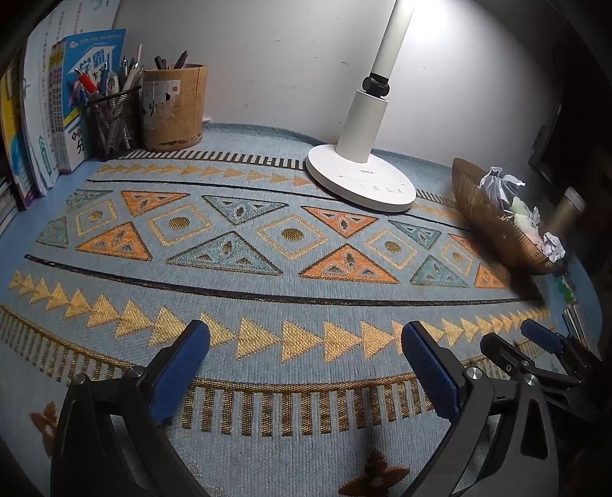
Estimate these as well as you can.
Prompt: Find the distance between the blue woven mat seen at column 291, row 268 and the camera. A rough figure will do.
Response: ~177 mm.

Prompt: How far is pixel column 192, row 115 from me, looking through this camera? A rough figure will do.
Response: ~251 mm.

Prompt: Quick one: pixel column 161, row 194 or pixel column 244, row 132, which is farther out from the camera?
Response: Pixel column 244, row 132.

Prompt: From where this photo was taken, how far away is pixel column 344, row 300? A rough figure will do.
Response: ~167 mm.

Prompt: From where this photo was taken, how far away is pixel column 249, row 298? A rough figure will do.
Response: ~151 mm.

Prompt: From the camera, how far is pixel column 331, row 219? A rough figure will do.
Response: ~230 mm.

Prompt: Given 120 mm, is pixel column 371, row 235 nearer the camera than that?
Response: No.

